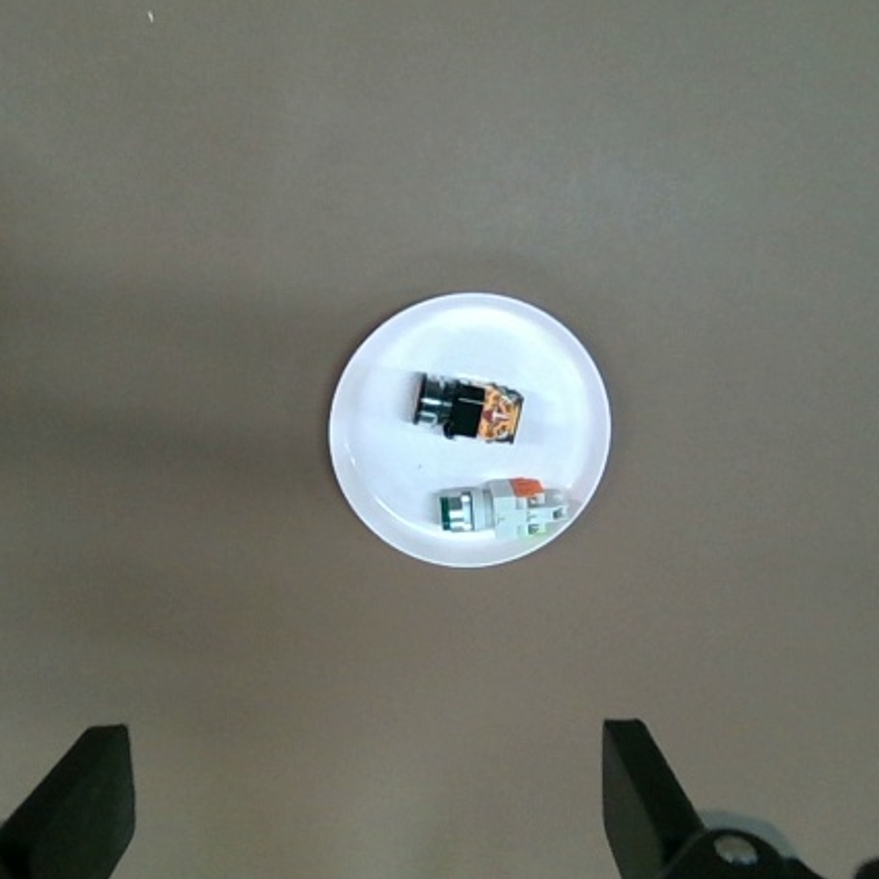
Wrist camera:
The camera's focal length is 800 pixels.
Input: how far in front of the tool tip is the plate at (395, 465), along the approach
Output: About 38.4 cm.
